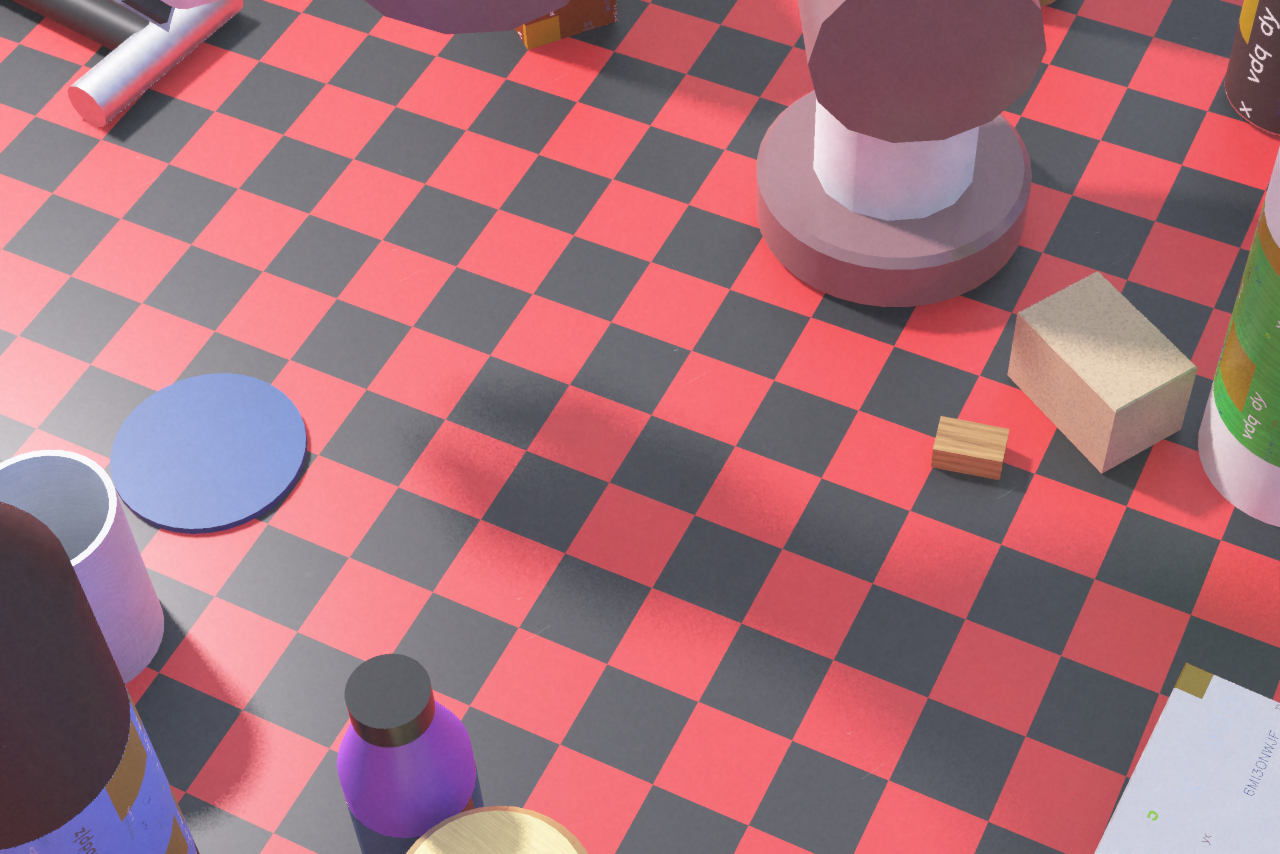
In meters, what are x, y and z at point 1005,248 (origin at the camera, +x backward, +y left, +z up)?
(-1.024, -0.178, 0.087)

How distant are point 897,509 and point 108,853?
39.2 cm

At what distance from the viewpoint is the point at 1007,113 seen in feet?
3.631

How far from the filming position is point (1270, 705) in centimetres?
83.7

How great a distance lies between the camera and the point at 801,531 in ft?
3.106

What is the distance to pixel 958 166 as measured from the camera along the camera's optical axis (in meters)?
1.000

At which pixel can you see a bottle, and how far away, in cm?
(402, 756), 73.3 cm

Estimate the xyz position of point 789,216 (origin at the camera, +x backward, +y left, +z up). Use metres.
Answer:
(-1.019, -0.072, 0.102)

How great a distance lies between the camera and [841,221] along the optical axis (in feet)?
3.331

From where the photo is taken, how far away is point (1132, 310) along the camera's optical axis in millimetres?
959

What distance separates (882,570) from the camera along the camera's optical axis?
0.932 m

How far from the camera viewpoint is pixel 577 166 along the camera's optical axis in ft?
3.589

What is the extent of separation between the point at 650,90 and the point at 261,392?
27.8cm

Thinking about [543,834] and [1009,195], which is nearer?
[543,834]

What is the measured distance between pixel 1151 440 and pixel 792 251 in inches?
7.66

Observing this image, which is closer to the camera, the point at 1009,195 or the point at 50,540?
the point at 50,540

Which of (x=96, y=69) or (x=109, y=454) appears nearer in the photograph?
(x=109, y=454)

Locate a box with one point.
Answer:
(1100, 371)

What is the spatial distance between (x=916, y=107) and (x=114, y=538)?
0.393 meters
